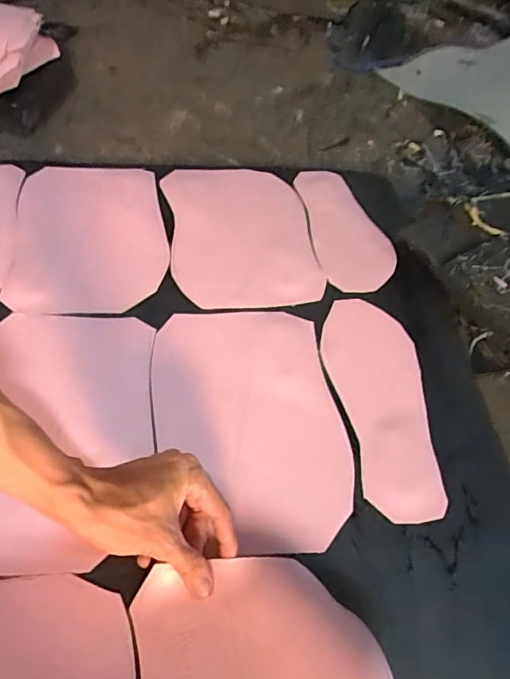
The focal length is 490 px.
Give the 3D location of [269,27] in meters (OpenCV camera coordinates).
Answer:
(0.034, -0.737, 1.164)

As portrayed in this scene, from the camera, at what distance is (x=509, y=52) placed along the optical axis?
3.410ft

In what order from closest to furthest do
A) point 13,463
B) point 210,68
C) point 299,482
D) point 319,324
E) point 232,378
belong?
point 13,463 → point 299,482 → point 232,378 → point 319,324 → point 210,68

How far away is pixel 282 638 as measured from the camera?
0.377 meters

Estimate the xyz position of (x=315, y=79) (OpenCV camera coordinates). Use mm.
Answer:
(120, -520, 987)

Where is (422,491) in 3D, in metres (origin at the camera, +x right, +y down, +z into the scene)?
(0.158, 0.144, 0.467)

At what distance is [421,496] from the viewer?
0.465 meters

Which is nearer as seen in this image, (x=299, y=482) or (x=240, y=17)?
(x=299, y=482)

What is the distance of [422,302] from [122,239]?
392 millimetres

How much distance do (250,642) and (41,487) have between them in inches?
7.84

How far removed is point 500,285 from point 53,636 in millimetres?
580

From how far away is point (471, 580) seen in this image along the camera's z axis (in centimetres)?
43.7

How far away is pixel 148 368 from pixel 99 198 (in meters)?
0.295

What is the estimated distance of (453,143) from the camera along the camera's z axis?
86.0cm

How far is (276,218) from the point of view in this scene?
27.25 inches

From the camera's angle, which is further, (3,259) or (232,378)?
(3,259)

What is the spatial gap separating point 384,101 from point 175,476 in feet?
2.709

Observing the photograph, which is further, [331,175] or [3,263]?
[331,175]

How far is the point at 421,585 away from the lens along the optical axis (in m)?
0.426

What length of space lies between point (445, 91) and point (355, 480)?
0.905 metres

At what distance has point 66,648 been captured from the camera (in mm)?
382

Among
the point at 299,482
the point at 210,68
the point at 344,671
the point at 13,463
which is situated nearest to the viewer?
the point at 13,463

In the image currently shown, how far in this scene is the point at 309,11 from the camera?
1201 millimetres
